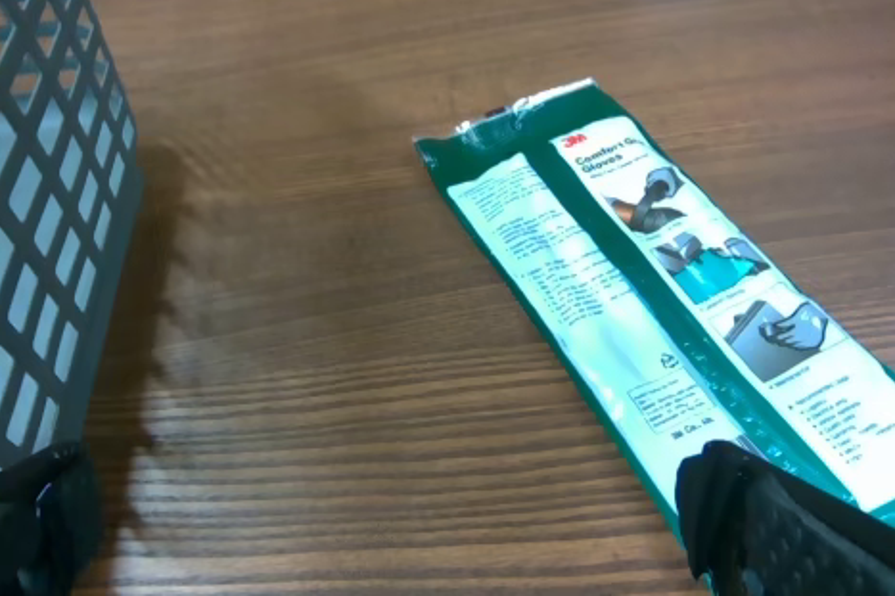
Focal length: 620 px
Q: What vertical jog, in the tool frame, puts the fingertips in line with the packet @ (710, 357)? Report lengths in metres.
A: Move the gripper 0.101 m down.
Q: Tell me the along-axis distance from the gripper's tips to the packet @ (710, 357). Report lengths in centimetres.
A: Around 17.1 cm to go.
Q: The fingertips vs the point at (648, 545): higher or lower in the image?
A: The fingertips are higher in the image.
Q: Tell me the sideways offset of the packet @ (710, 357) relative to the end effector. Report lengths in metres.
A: It's 0.148 m right.
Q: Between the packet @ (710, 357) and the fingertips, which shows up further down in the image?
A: The fingertips are further down in the image.
